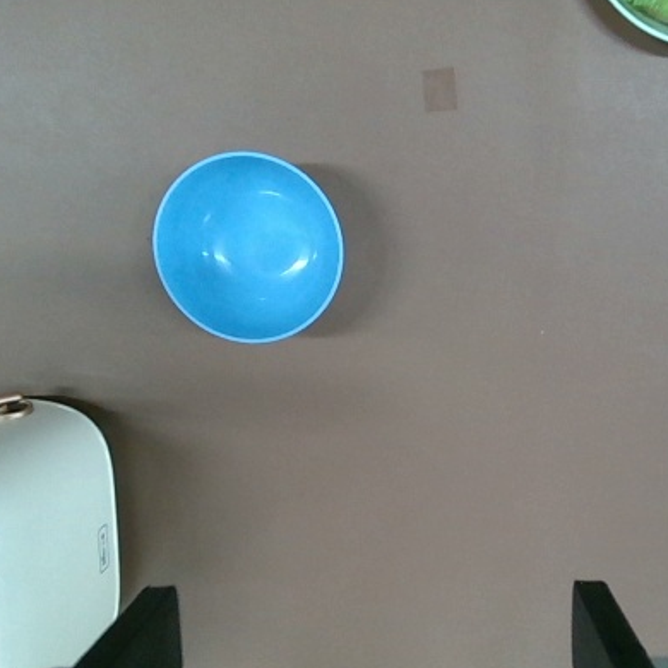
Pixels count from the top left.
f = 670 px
Vertical gripper aim correction toward the blue bowl near (x=247, y=230) (wrist cam) - up
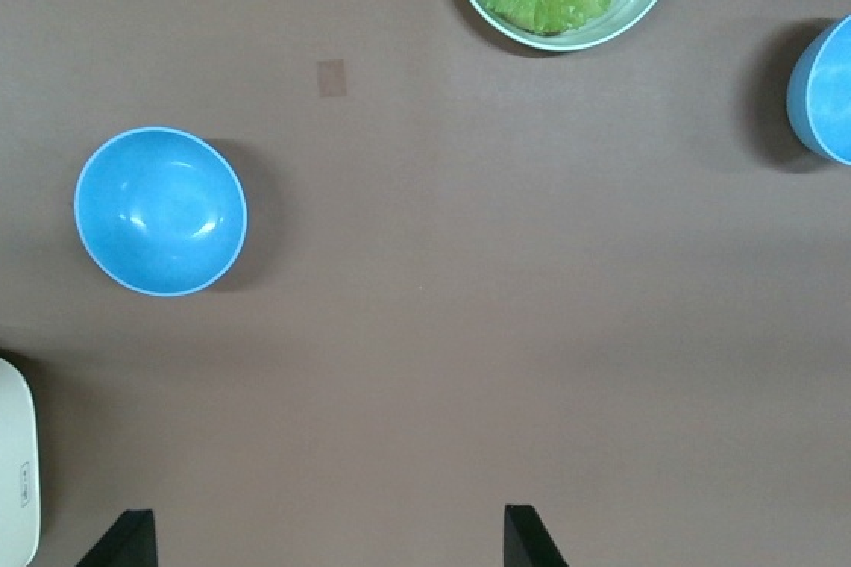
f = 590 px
Vertical gripper aim correction toward the blue bowl near (x=161, y=209) (wrist cam) - up
